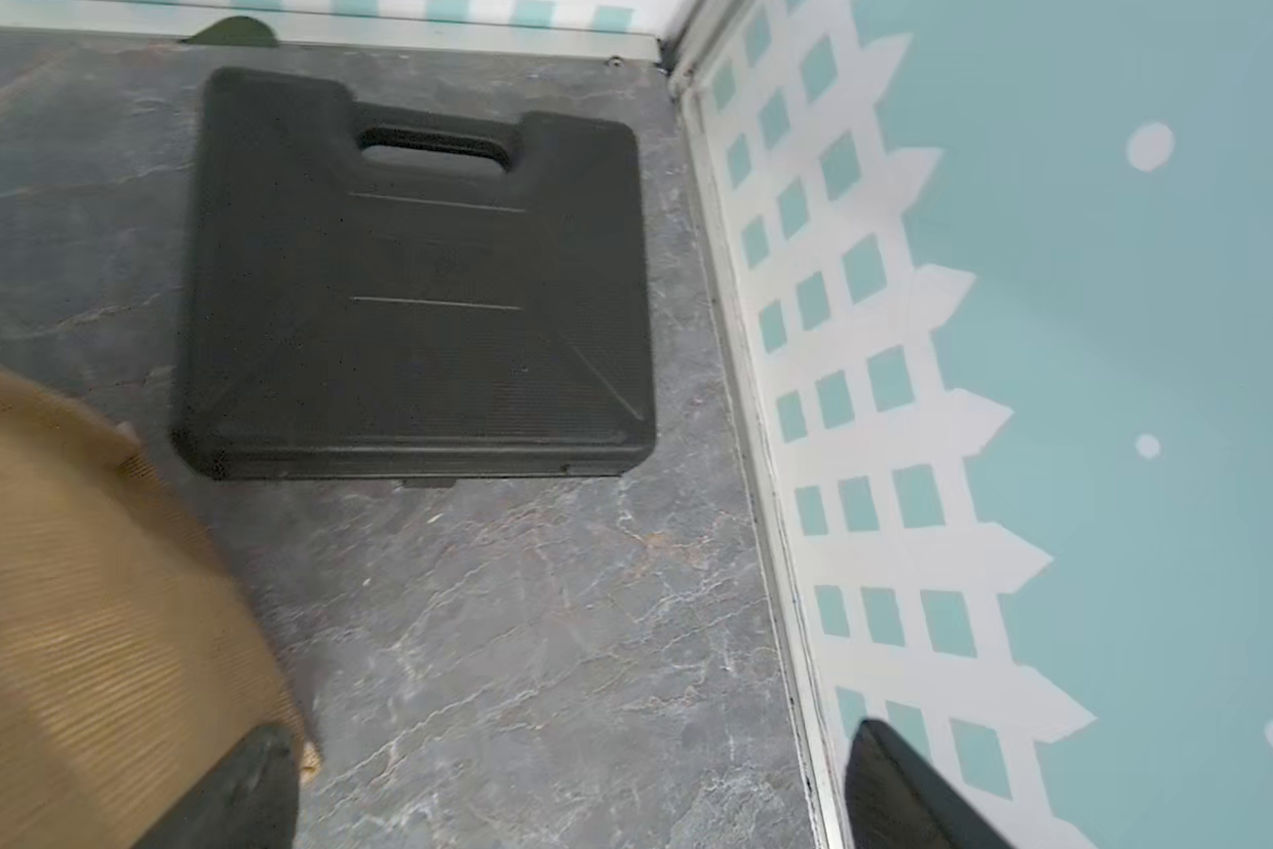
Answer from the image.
**For my lab report, what is the width of the black case?
[1] 0.111 metres
[2] 0.225 metres
[3] 0.456 metres**
[2] 0.225 metres

**How far into the scene is the black case, counting from the camera?
[1] 0.157 metres
[2] 0.340 metres**
[2] 0.340 metres

